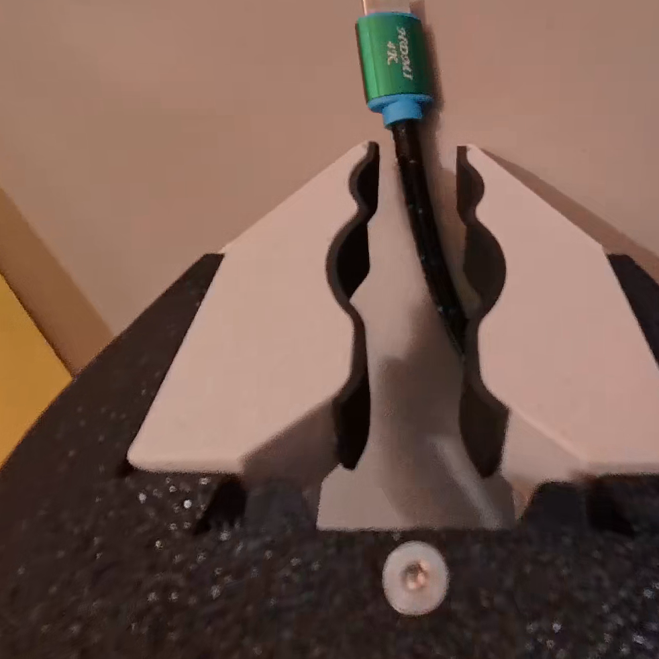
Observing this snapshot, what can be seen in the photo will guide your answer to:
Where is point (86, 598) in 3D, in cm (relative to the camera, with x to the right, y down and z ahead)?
(-2.2, 2.4, 6.4)

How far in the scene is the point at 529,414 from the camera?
0.069m

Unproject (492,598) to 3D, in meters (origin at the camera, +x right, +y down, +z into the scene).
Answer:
(0.016, 0.023, 0.054)

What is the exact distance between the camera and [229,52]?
184 millimetres

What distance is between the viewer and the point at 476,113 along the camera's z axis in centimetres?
14.0

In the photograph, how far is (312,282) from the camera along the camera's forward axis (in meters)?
0.092

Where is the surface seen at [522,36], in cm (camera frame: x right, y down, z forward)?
(5.4, -8.2, 13.1)

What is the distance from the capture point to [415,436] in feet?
0.524

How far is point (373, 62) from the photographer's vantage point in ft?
0.452

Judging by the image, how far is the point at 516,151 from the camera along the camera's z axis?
13.6 cm

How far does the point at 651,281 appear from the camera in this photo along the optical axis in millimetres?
83

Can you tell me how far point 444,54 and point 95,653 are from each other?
0.484 feet

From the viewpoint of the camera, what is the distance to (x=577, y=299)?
0.082m
